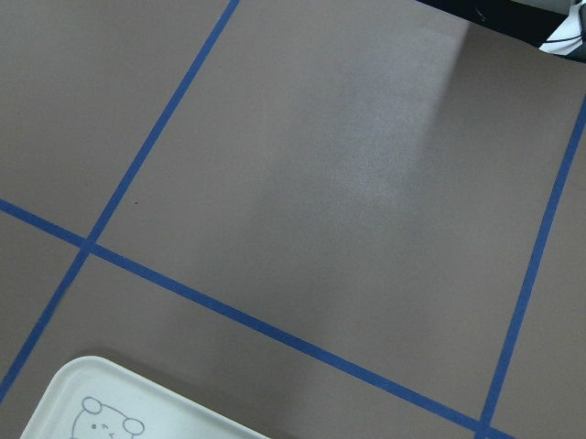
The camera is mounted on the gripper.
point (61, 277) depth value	15.8 inches.
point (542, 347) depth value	15.5 inches.
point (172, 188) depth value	16.7 inches.
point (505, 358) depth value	15.4 inches.
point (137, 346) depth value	15.2 inches.
